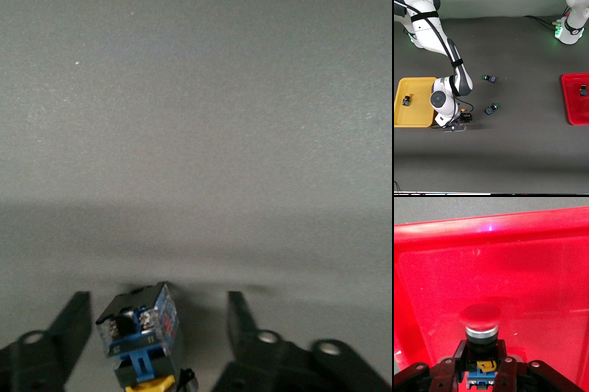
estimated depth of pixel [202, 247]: 17.3 centimeters
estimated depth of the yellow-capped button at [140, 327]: 14.3 centimeters
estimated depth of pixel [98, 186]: 17.1 centimeters
